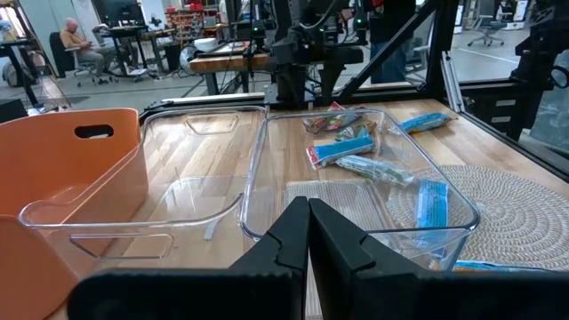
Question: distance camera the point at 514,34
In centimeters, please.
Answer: Maybe 366.3 cm.

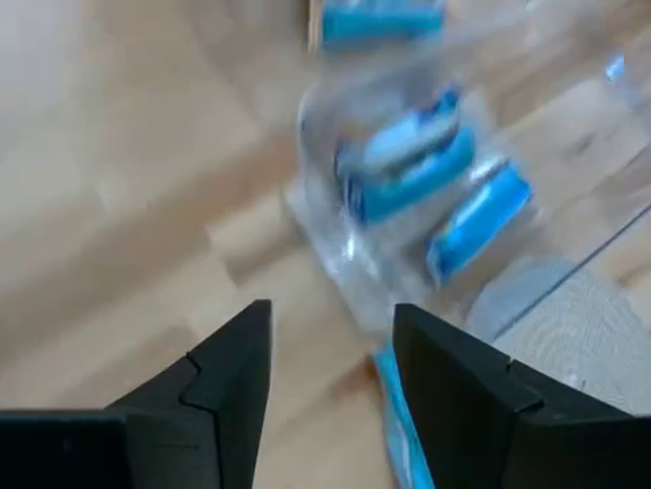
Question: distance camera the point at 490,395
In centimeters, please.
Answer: Maybe 6.4 cm.

